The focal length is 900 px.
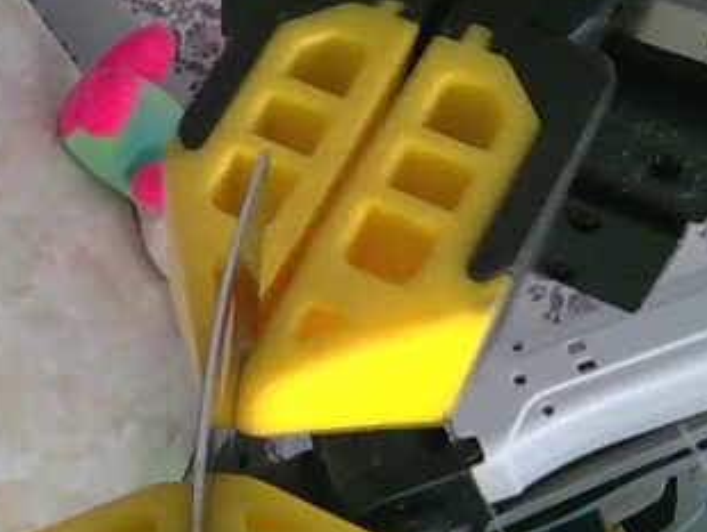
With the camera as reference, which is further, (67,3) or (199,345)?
(67,3)

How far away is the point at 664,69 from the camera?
163 millimetres

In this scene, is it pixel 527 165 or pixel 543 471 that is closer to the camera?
pixel 527 165

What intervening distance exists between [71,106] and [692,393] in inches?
15.10

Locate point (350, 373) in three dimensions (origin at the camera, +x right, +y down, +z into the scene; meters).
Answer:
(-0.001, 0.014, 0.124)

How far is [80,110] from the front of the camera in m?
0.547

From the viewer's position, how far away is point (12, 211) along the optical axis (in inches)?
18.77

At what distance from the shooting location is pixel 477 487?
17.27 inches

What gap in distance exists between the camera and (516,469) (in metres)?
0.438

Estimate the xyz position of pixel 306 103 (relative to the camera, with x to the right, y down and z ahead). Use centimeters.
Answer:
(-0.7, -2.4, 13.4)

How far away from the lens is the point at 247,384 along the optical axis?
12.1 centimetres

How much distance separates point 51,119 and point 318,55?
478 millimetres

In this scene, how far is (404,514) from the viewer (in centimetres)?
43.5

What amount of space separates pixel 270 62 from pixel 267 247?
1.19 inches

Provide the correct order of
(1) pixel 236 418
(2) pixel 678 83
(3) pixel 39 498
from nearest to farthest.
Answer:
(1) pixel 236 418 → (2) pixel 678 83 → (3) pixel 39 498

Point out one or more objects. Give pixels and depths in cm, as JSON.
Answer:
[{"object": "pink plush toy", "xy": [117, 113], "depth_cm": 54.2}]

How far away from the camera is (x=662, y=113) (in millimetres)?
163

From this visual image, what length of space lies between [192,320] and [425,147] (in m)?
0.041
